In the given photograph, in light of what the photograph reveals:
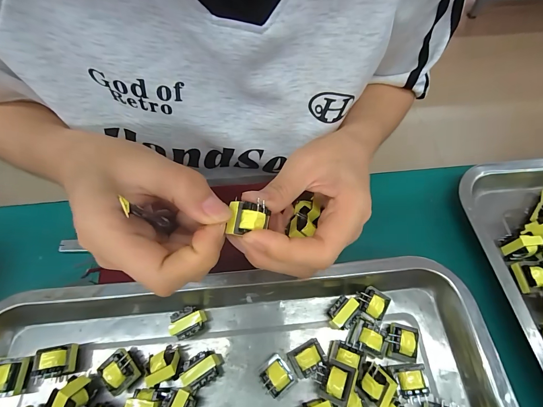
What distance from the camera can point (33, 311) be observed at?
0.787ft

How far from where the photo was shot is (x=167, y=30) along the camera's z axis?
21.2 cm

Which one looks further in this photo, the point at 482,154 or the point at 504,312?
the point at 482,154

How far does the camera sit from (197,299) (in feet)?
0.803

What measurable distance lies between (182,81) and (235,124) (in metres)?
0.056

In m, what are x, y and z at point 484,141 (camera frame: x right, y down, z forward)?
(1.612, -0.467, 2.104)

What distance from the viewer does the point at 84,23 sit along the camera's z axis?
7.71 inches

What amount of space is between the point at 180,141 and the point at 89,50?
0.091 metres

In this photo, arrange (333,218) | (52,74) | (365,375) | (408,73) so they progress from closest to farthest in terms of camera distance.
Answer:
1. (333,218)
2. (365,375)
3. (52,74)
4. (408,73)

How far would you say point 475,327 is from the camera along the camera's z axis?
0.690 ft

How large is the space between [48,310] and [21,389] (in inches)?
2.16

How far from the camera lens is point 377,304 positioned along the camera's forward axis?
0.221 meters

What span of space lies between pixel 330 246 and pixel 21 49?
0.814ft

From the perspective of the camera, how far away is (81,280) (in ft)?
0.844

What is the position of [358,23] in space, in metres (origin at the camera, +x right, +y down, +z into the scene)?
(0.064, -0.132, 0.209)

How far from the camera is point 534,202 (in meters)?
0.274

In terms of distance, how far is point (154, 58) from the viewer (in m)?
0.221

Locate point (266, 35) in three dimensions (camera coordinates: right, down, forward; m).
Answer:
(-0.003, -0.119, 0.205)

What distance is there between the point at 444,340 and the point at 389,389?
68 mm

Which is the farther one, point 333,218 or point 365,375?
point 365,375

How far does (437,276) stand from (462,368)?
2.66 inches

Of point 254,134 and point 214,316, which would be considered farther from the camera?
point 254,134

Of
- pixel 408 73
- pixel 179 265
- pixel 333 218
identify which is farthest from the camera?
pixel 408 73
